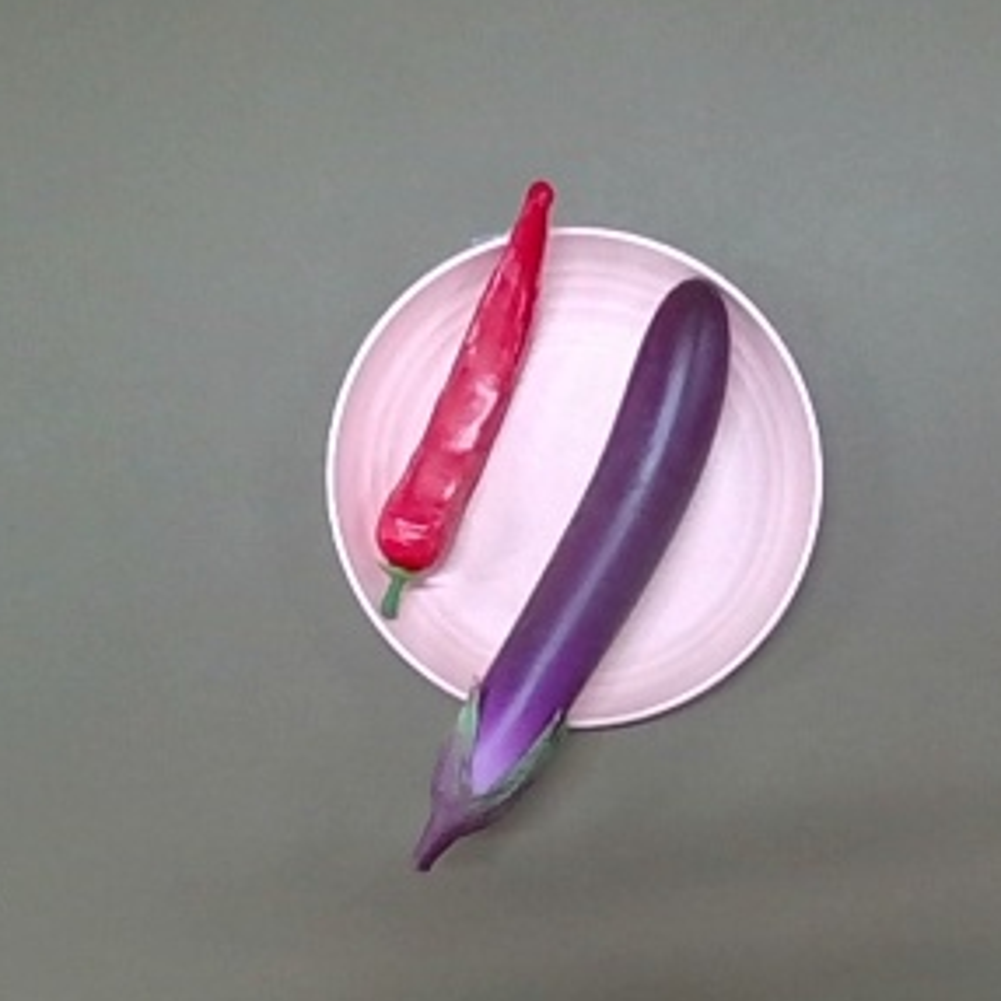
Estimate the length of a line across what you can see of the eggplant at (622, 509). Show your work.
Real span ≈ 23.3 cm
Endpoints: (464, 836), (723, 304)
Span in the image = sqrt((723 - 464)^2 + (836 - 304)^2) = 592 px
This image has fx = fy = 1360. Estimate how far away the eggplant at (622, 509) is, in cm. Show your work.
Depth = focal length * real span / span in the image = 1360 * 23.3 / 592 = 53.5 cm
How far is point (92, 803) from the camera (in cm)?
58.1
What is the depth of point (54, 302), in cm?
55.9
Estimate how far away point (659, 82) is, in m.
0.546
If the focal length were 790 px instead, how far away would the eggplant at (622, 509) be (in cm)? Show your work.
Depth = focal length * real span / span in the image = 790 * 23.3 / 592 = 31.1 cm
